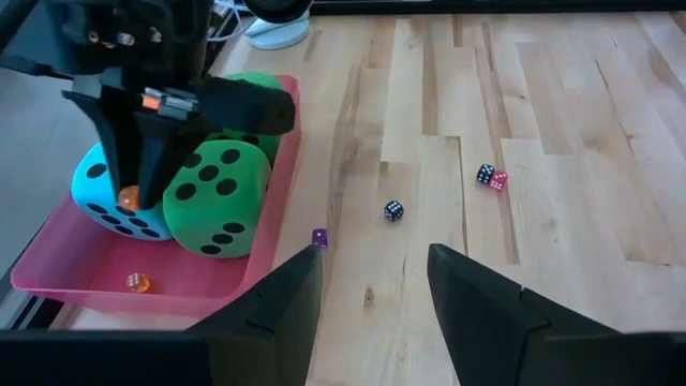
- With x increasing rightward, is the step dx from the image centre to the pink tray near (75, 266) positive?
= no
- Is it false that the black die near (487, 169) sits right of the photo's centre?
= no
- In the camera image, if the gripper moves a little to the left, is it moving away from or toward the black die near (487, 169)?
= away from
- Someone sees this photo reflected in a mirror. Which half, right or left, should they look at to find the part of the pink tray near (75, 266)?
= right
